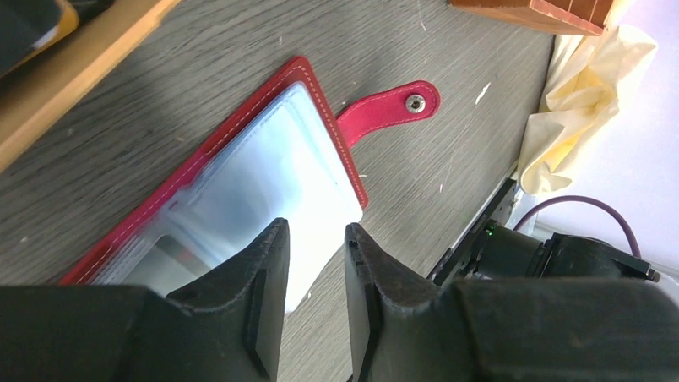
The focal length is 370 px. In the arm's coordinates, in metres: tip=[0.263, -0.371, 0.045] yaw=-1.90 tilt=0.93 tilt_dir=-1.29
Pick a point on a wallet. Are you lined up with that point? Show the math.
Wallet: at (272, 170)
Spot straight below the gripper: (285, 211)
Error right in the image ≈ -0.007 m
Error up in the image ≈ 0.022 m
Image right, in the arm's axes = (cos(yaw), sin(yaw)) = (cos(-1.90), sin(-1.90)) = (-0.323, -0.946)
Image up, in the arm's axes = (-sin(yaw), cos(yaw)) = (0.946, -0.323)
Move = error right · image right + error up · image up = -0.007 · (-0.323, -0.946) + 0.022 · (0.946, -0.323) = (0.023, 0.000) m
New position = tip + move = (0.263, -0.371) + (0.023, 0.000) = (0.286, -0.371) m
Distance to move = √(0.023² + 0.000²) = 0.023 m
Lined up (within 0.02 m)? 0.023 ≥ 0.02, so no
